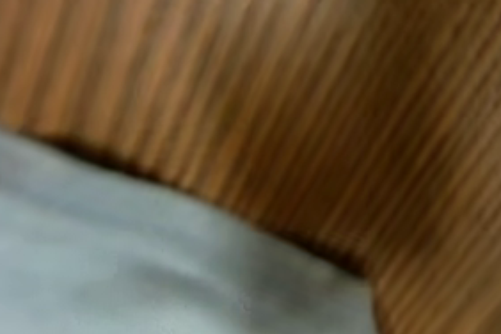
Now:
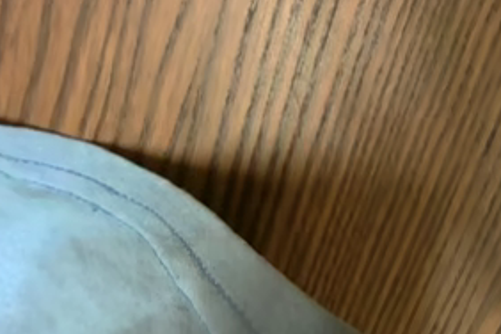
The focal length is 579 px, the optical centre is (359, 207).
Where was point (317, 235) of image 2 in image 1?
[339, 56]
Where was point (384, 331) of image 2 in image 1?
[409, 212]
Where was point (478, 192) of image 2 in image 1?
out of view
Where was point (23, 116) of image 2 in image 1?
out of view
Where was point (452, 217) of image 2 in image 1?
out of view
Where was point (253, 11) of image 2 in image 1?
out of view
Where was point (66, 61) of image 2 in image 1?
out of view
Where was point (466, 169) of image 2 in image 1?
out of view
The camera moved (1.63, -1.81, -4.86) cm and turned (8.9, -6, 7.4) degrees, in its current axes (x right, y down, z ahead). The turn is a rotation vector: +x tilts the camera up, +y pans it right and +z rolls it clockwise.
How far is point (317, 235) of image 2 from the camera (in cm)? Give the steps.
Same point in image 1: (339, 56)
Lens distortion: small
With the camera's turn undone = (339, 56) rotated by (-8.9, 6, -7.4) degrees = (386, 149)
Disparity in y = 149 - 235 = -86 px
Pixels from centre = 149 - 207 = -58 px
Depth = (focal length · move down - pixels from centre · move ahead) / disparity = (579 · (-1.81) - (-58) · (-4.86)) / (-86) = (-1047.99 - 281.88) / (-86) = -1329.87 / (-86) = 15.5 cm
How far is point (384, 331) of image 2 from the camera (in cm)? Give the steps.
Same point in image 1: (409, 212)
Lens distortion: small
With the camera's turn undone = (409, 212) rotated by (-8.9, 6, -7.4) degrees = (478, 293)
Disparity in x = 478 - 384 = 94 px
Pixels from centre = 478 - 359 = 119 px
Depth = (focal length · move right - pixels from centre · move ahead) / disparity = (579 · 1.63 - 119 · (-4.86)) / 94 = (943.77 - (-578.34)) / 94 = 1522.11 / 94 = 16.2 cm
